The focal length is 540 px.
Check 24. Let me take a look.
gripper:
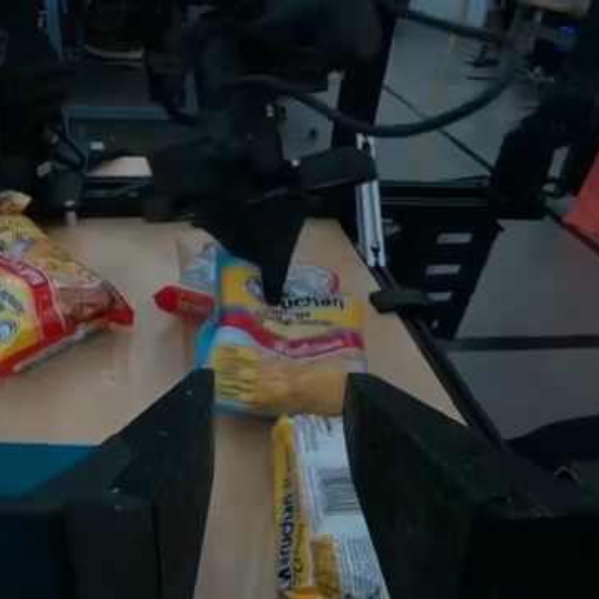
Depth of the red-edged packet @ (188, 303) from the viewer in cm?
45.4 centimetres
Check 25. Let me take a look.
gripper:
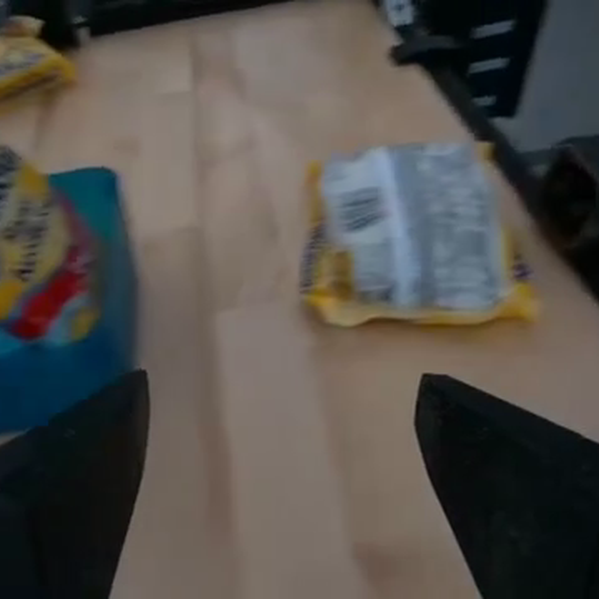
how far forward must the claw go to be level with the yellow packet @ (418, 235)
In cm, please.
17.4 centimetres
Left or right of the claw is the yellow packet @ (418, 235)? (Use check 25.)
Right
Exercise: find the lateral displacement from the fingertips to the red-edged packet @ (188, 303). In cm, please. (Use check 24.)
5.3 centimetres to the left
